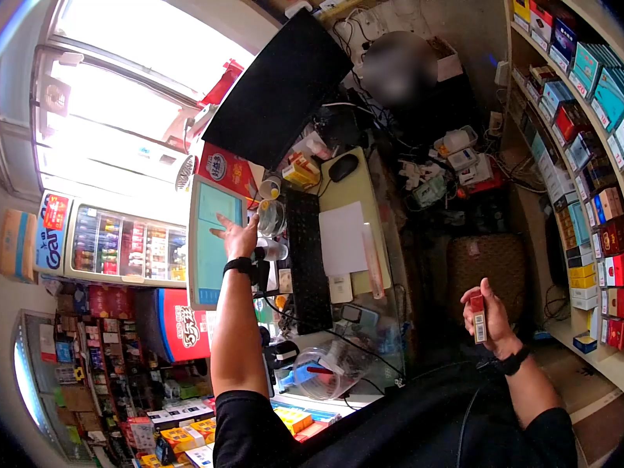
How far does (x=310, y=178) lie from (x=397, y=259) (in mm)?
438

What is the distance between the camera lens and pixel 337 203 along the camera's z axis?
30.91 inches

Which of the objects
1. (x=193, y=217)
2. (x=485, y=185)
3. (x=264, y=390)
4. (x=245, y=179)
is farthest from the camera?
(x=485, y=185)

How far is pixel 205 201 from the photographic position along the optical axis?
64.6cm

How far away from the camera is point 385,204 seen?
36.38 inches

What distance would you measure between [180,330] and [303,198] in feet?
6.080

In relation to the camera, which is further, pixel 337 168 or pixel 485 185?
pixel 485 185

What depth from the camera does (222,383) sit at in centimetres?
30.1

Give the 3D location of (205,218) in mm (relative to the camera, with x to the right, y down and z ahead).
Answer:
(-301, -43, 629)

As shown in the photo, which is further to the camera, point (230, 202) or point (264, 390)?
point (230, 202)

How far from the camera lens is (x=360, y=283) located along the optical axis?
689 mm

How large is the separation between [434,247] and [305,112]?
1.094 metres

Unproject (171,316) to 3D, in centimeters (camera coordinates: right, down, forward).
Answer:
(-128.8, 75.1, 183.1)

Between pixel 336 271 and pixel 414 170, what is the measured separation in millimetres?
727

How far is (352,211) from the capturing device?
735mm

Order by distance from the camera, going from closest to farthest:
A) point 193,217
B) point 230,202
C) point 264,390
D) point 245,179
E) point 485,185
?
point 264,390, point 193,217, point 230,202, point 245,179, point 485,185

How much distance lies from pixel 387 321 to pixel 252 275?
1.682ft

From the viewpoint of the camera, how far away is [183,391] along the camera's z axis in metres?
2.238

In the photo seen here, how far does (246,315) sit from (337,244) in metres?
0.411

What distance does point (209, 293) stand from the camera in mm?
570

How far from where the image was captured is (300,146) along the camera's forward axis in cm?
82.1

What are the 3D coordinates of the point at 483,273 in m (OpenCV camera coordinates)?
(0.726, 0.171, 0.823)

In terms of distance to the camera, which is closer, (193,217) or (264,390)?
(264,390)
